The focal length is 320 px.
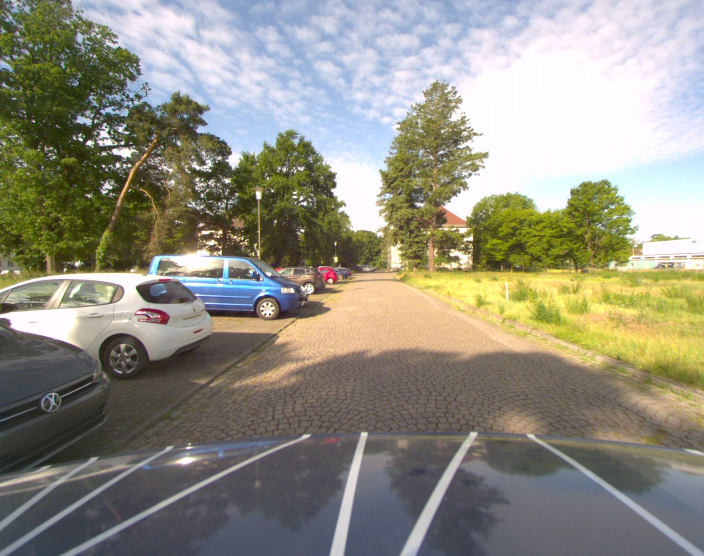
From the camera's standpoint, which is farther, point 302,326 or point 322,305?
point 322,305

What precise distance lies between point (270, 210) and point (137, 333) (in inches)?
2395

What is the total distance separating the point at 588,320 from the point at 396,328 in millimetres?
5010

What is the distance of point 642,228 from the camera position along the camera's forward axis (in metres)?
35.5

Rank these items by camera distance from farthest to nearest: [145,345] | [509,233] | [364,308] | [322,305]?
[509,233], [322,305], [364,308], [145,345]

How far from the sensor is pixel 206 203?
46802 millimetres

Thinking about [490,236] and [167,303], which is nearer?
[167,303]

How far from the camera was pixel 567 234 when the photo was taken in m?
41.1

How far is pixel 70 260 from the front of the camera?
54.4 metres

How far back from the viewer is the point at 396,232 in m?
51.0

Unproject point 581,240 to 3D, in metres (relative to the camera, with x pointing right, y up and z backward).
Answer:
(30.03, 4.82, -40.91)

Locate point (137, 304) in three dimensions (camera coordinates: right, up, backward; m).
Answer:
(-3.08, -0.39, -4.82)

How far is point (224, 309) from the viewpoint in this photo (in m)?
9.89

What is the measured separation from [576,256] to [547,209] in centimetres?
1206

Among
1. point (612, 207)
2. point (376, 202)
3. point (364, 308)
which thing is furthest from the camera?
point (376, 202)

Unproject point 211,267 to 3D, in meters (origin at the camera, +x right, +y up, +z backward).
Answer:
(-4.26, 0.31, -10.05)

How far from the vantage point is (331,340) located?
7482mm

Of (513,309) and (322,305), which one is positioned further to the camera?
(322,305)

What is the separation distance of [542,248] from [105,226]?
2299 inches

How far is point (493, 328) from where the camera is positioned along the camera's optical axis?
357 inches

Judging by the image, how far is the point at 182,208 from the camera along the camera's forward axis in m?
34.8

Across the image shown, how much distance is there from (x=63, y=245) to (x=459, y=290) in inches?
1379

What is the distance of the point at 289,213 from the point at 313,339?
50.5 m
